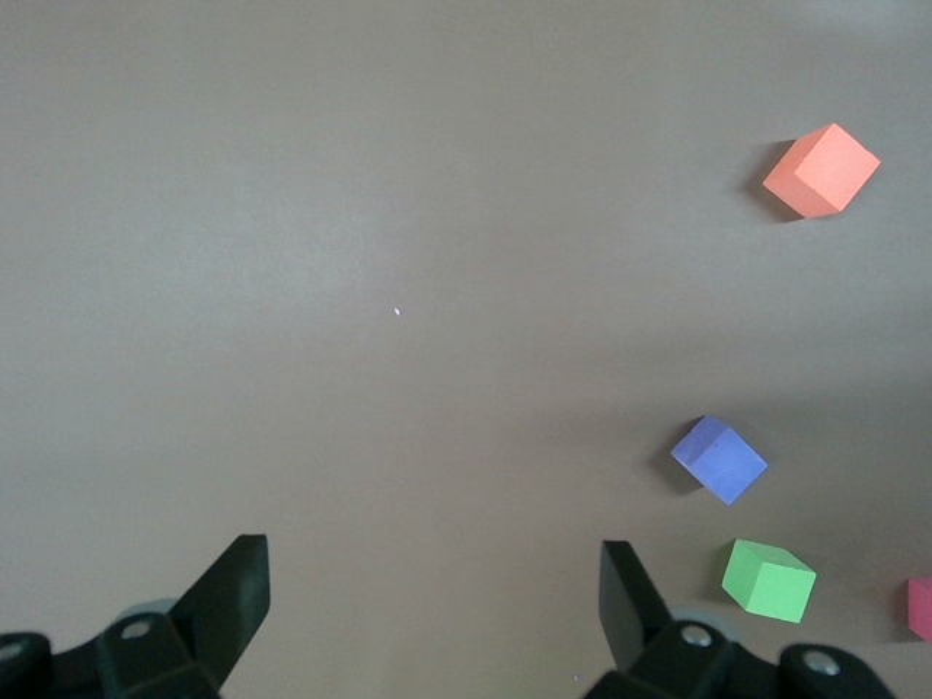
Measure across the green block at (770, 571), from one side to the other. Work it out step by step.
Physical size ~ 7.7 cm
Opposite edges: (758, 613), (778, 548)
Size in pixels = sqrt((778 - 758)**2 + (613 - 548)**2) = 68 px
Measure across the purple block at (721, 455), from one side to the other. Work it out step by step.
Physical size ~ 6.0 cm
Opposite edges: (699, 479), (739, 437)
Size in pixels = sqrt((739 - 699)**2 + (479 - 437)**2) = 58 px
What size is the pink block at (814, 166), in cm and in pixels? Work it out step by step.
Physical size ~ 8.2 cm
Opposite edges: (790, 147), (853, 197)
Size in pixels = sqrt((853 - 790)**2 + (197 - 147)**2) = 80 px
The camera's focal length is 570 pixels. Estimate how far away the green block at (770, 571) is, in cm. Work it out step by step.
Distance from the camera = focal length * physical size / size in pixels = 570 * 7.7 / 68 = 64.5 cm
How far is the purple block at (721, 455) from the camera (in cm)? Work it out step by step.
Distance from the camera = focal length * physical size / size in pixels = 570 * 6.0 / 58 = 59.0 cm
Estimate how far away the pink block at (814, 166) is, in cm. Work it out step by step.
Distance from the camera = focal length * physical size / size in pixels = 570 * 8.2 / 80 = 58.4 cm
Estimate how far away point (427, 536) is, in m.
0.648
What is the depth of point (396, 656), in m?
0.666
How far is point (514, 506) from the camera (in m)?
0.644
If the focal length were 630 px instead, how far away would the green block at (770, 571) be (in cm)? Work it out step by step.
Distance from the camera = focal length * physical size / size in pixels = 630 * 7.7 / 68 = 71.3 cm
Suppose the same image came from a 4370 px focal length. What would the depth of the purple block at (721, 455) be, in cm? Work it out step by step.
Distance from the camera = focal length * physical size / size in pixels = 4370 * 6.0 / 58 = 452.1 cm
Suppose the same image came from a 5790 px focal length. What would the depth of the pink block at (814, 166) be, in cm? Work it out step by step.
Distance from the camera = focal length * physical size / size in pixels = 5790 * 8.2 / 80 = 593.5 cm
